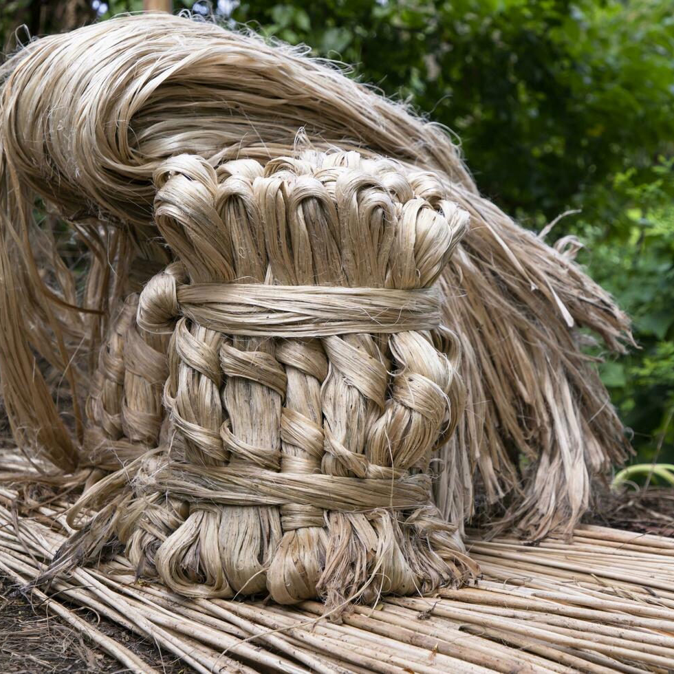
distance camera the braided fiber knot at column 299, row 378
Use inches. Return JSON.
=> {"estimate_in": 63.1}
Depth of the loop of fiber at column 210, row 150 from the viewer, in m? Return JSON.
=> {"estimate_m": 1.778}
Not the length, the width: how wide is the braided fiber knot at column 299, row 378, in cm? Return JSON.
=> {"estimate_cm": 40.2}
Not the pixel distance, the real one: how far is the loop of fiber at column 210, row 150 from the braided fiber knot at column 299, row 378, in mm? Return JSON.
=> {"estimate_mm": 358}
